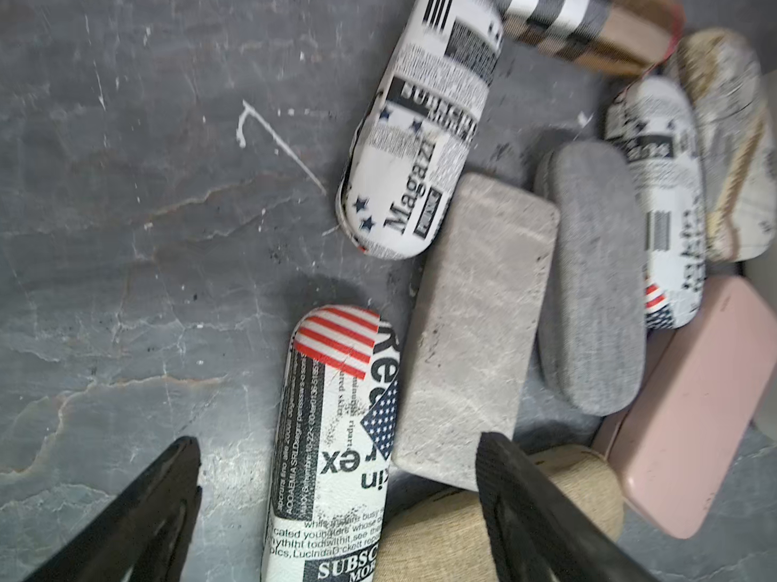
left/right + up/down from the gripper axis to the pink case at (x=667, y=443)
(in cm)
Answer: right 20.6 cm; down 11.1 cm
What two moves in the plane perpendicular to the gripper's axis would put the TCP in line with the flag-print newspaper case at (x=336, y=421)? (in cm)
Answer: left 0.2 cm; down 5.8 cm
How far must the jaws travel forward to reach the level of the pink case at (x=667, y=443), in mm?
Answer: about 89 mm
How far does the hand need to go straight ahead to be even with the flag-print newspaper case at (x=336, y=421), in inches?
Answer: about 2.4 in
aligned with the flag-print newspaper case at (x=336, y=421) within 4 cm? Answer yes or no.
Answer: no
